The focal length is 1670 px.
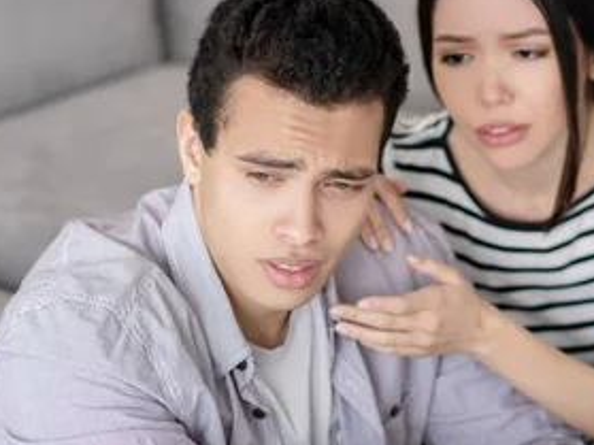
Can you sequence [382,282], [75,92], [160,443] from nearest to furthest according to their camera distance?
[160,443] < [382,282] < [75,92]

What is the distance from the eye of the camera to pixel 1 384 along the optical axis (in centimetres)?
130

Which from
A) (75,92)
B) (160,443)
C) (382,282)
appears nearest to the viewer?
(160,443)

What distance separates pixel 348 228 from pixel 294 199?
0.06m

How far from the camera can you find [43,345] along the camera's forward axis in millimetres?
1289

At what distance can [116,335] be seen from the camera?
1.31m

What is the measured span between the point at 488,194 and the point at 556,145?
0.09m

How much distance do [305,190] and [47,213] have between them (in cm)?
77

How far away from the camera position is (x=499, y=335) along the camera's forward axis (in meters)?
1.56

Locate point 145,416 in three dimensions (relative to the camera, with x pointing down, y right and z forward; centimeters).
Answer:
(15, -12, 130)

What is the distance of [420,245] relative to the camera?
5.43 ft

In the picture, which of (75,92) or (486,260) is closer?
(486,260)

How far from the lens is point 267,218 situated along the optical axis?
4.48 ft

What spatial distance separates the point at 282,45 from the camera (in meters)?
1.34

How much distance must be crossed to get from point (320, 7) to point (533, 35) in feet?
1.33

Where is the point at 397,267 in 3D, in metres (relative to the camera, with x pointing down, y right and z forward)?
(0.04, 0.10, 1.62)

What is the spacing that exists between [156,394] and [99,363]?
0.20 ft

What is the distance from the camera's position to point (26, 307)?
132 cm

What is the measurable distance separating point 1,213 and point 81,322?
0.79 m

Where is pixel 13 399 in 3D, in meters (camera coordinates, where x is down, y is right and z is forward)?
(0.14, -0.22, 1.29)

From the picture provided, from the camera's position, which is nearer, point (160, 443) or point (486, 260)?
point (160, 443)

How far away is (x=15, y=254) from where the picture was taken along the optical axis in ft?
6.56
